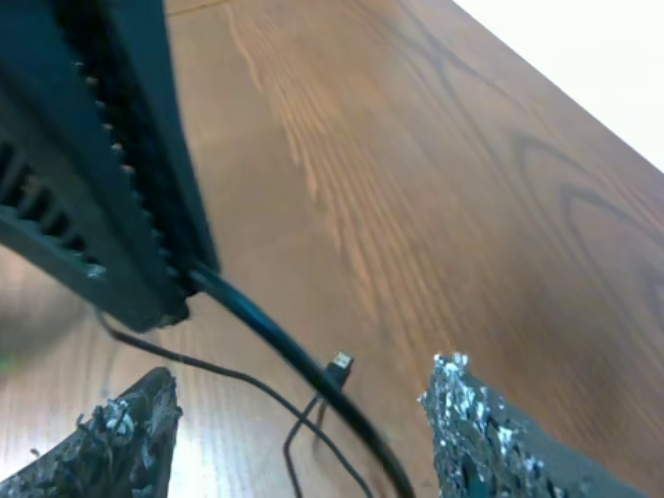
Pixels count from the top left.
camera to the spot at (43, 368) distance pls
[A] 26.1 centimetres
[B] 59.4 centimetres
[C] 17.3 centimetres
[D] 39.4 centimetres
D
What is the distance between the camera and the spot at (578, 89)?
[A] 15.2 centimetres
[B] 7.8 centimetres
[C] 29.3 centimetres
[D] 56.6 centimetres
D
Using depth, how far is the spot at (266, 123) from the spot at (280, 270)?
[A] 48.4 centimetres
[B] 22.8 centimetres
B
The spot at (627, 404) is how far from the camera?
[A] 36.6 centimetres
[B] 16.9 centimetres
A
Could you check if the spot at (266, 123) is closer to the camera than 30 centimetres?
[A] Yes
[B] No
B
